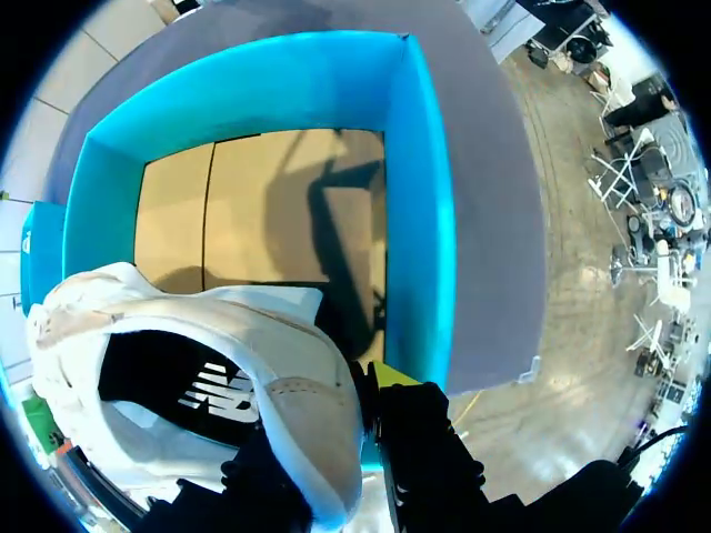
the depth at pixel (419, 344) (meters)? Somewhere near 0.136 meters.
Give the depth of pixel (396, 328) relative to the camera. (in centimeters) 20.4 centimeters or so.
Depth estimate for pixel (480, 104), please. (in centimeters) Somewhere near 24.2 centimeters.
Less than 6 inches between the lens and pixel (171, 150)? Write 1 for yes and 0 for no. 0
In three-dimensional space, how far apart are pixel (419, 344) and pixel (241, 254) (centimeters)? That's roughly 20.3 centimeters.
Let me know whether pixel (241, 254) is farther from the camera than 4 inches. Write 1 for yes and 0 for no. 1
